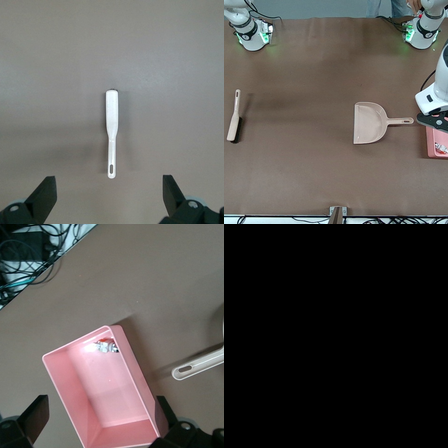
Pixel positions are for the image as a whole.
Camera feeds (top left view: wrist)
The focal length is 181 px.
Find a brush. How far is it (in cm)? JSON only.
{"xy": [111, 121], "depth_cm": 58.6}
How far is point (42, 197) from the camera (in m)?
0.12
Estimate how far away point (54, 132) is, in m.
0.63
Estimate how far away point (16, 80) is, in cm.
61.4
